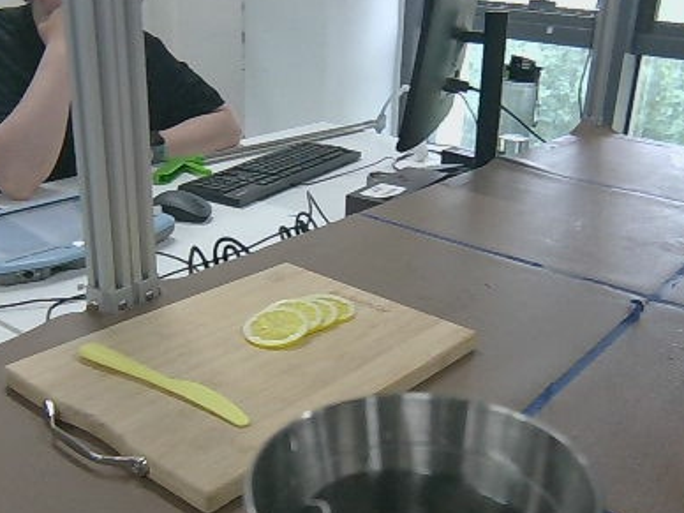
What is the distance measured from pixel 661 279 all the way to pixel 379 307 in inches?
14.41

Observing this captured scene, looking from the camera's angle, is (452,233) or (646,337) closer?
(646,337)

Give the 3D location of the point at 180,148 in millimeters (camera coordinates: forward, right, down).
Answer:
(1663, -324, -215)

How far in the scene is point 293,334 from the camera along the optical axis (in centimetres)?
70.3

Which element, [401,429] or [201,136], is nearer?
[401,429]

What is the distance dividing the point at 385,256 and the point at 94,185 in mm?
363

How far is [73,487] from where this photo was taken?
533 millimetres

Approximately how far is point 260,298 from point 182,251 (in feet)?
1.527

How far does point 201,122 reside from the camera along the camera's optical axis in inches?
68.10

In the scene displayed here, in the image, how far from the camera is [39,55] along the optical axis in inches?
60.07

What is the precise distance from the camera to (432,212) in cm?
112.5

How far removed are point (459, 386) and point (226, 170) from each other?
3.244 ft

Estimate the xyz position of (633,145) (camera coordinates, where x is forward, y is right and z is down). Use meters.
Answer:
(1.571, 0.554, -0.210)

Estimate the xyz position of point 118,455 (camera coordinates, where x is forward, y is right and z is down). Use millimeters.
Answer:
(562, -154, 138)

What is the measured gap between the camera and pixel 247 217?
1380 millimetres

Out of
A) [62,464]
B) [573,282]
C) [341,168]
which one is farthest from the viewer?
[341,168]

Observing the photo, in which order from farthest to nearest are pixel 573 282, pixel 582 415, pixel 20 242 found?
pixel 20 242
pixel 573 282
pixel 582 415

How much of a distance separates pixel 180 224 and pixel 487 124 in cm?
57.6

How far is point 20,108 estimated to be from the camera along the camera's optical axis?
1.405 metres

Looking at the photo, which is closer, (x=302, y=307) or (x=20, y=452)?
(x=20, y=452)

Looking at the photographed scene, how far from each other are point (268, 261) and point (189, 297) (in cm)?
16.0

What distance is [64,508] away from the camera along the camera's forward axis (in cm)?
51.4

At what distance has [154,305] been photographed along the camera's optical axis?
777 millimetres
